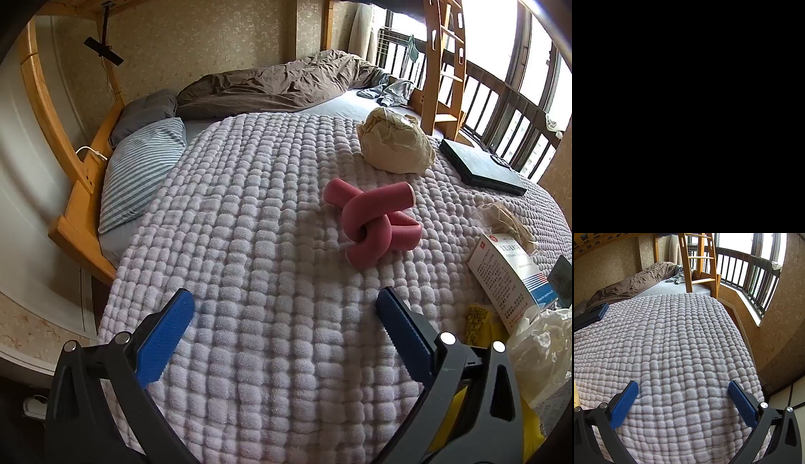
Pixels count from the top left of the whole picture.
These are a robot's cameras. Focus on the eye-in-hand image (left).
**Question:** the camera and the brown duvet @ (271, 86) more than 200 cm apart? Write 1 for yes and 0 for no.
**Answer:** 0

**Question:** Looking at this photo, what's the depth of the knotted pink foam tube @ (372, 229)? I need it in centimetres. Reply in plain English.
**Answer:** It's about 10.5 cm away.

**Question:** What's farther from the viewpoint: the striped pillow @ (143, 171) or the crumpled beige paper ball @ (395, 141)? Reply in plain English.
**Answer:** It's the striped pillow.

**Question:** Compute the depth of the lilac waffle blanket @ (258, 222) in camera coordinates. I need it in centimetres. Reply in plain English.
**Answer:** That's 13.6 cm.

